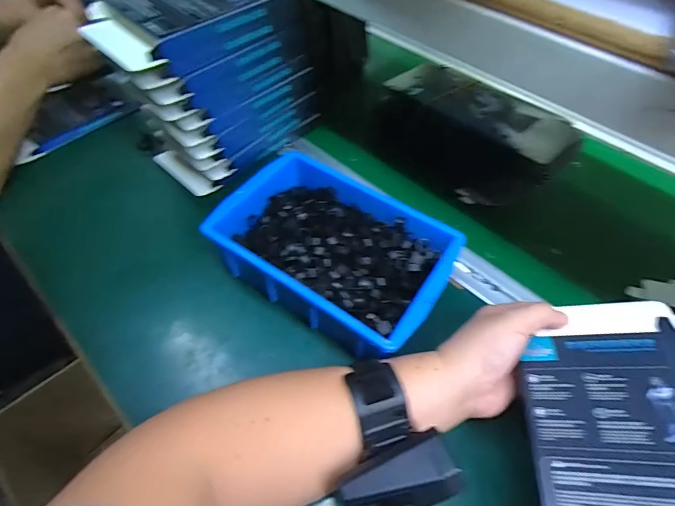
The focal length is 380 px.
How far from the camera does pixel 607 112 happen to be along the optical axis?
23.8 cm

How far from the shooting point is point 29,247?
50.7 centimetres

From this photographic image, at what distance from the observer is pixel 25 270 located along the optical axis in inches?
20.43

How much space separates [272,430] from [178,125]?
31.7cm

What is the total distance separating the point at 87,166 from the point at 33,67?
164 millimetres

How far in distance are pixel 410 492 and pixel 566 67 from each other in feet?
0.895

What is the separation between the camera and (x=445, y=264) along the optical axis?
32.2 cm

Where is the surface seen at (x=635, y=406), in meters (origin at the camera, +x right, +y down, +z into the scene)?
(0.192, 0.098, 0.245)

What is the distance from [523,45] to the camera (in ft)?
0.828

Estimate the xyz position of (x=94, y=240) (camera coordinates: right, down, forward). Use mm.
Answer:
(-441, -23, 691)

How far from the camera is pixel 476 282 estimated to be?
39.2cm

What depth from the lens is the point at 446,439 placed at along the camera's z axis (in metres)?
0.287

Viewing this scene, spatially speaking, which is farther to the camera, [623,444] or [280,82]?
[280,82]

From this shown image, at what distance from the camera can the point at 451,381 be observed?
0.868 feet

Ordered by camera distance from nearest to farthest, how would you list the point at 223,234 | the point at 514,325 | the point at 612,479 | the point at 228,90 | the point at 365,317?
the point at 612,479
the point at 514,325
the point at 365,317
the point at 223,234
the point at 228,90

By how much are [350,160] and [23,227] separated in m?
0.425

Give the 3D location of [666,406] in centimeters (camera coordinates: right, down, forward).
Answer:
(20.6, 9.6, 23.9)

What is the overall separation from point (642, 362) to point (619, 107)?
0.563 ft

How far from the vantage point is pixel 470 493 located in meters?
0.276

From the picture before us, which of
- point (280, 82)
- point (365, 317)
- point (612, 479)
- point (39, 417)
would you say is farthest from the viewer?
point (39, 417)

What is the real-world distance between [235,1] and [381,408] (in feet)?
1.226

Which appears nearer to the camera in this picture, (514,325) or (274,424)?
(274,424)

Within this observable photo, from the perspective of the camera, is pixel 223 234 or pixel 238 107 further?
pixel 238 107
